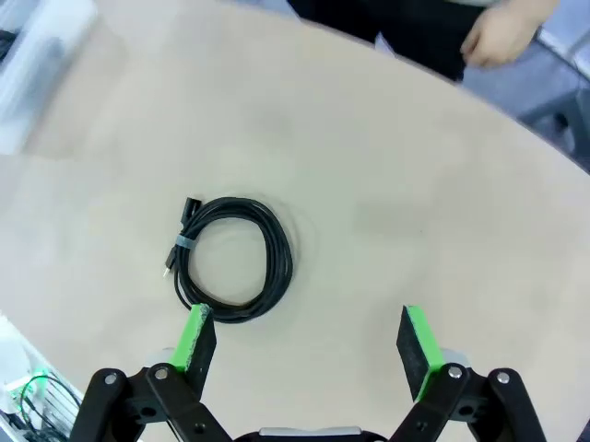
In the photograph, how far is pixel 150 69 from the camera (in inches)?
15.45

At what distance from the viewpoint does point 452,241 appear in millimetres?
335

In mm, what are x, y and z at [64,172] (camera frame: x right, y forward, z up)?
(-338, 402, 81)

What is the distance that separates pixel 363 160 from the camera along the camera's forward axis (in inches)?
13.86

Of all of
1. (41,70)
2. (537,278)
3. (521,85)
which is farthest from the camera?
(521,85)

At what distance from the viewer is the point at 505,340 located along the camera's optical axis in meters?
0.319

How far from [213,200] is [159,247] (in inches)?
3.47

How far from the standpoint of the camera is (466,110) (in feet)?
1.117

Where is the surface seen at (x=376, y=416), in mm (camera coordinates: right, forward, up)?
(91, 331, -214)

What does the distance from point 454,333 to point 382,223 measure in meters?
0.148

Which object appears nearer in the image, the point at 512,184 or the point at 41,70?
the point at 512,184

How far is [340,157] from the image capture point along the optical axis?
1.166 feet

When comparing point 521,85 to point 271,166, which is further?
point 521,85

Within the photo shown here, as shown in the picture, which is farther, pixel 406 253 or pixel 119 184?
pixel 119 184

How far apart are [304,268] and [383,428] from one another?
0.211 meters

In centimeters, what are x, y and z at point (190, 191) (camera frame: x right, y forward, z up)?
(-12.3, 37.4, 4.3)

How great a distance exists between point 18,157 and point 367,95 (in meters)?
0.559

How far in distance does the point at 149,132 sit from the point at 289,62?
0.194m

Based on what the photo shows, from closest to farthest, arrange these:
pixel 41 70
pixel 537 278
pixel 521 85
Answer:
pixel 537 278
pixel 41 70
pixel 521 85

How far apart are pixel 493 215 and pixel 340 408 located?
0.907 ft

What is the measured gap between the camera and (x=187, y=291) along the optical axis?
0.354 metres

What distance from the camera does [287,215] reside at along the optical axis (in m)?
0.358

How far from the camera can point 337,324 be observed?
1.130 ft
